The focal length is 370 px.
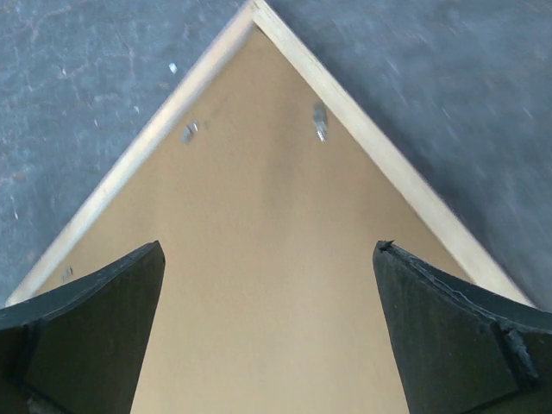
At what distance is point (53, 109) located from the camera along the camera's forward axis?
41.0 cm

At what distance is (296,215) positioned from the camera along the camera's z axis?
0.28 meters

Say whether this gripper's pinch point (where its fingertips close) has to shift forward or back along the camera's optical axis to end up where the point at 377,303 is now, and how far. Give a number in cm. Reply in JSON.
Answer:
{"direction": "forward", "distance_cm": 10.2}

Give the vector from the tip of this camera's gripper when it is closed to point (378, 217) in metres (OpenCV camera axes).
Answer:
(0.072, -0.010, 0.100)

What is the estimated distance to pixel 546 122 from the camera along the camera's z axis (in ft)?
0.69

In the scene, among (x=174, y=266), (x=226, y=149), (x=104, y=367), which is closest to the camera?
(x=104, y=367)

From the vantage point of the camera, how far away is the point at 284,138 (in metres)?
0.28

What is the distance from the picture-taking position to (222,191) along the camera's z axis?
306 millimetres

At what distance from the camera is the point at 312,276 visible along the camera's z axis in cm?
27.2

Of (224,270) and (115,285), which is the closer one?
(115,285)

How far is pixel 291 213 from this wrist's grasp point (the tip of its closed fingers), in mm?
131

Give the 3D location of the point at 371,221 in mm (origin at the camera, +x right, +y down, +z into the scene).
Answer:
(64, 10, 252)

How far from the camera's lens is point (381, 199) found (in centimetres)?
24.8

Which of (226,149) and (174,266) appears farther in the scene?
(174,266)

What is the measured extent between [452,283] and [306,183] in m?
0.18

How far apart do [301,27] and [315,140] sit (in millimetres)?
86

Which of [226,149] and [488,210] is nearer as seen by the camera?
[488,210]

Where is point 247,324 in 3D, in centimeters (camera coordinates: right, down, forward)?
(-2.2, 9.4, 29.8)

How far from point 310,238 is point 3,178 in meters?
0.41

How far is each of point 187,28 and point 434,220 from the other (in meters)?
0.26

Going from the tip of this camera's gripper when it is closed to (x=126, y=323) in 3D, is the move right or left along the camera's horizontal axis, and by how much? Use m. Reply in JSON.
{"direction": "left", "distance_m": 0.041}

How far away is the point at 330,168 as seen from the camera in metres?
0.26

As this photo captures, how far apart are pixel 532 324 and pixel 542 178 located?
0.18 metres

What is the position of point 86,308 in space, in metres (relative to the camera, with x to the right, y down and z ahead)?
(-0.045, 0.024, 0.087)

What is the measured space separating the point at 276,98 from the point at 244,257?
126mm

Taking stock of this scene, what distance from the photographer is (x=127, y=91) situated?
14.01 inches

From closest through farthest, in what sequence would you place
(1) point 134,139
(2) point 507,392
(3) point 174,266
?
1. (2) point 507,392
2. (3) point 174,266
3. (1) point 134,139
